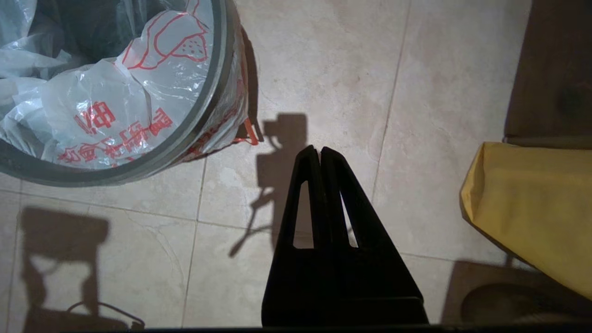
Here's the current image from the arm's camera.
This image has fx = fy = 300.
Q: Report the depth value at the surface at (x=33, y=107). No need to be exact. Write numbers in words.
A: Twenty-six centimetres.
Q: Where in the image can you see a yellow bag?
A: (x=537, y=203)
